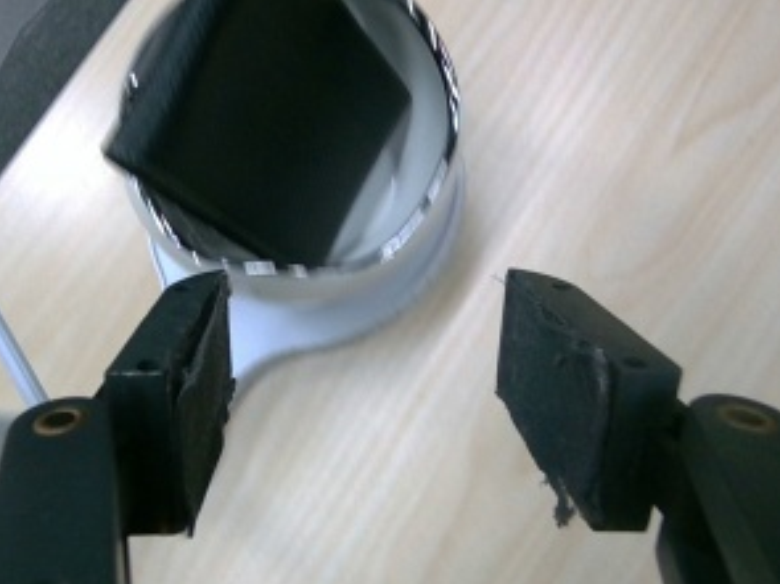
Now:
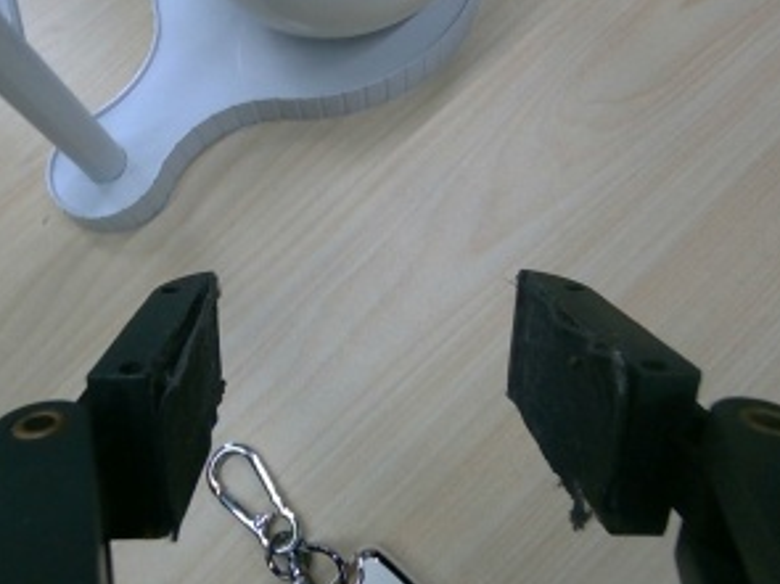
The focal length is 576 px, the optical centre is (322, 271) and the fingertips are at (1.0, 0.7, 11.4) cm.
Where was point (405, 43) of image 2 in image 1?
[405, 266]
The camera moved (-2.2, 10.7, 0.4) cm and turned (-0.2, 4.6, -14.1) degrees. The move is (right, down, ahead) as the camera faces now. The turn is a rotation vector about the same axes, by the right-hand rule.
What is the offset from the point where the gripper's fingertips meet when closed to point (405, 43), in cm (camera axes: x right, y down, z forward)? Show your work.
In image 1: (405, 266)
Lens distortion: small
Without the rotation = (405, 266) rotated by (0.2, -4.6, 14.1) degrees = (358, 279)
Shift in y = 279 - 43 = 236 px
Pixels from centre = 279 - 271 = 8 px
Depth = (focal length × move down - pixels from centre × move ahead) / shift = (576 × 10.7 - 8 × 0.4) / 236 = (6163.2 - 3.2) / 236 = 6160 / 236 = 26.1 cm
Right of the camera = (x - centre x) × depth / focal length = (405 - 322) × 26.1 / 576 = 3.8 cm
Down from the camera = (y - centre y) × depth / focal length = (43 - 271) × 26.1 / 576 = -10.3 cm
From the fingertips = (right, down, depth) - fingertips = (3.8, -10.3, 26.1) - (1.0, 0.7, 11.4) = (2.8, -11.0, 14.7) cm
Would the fingertips close on that exact spot? no
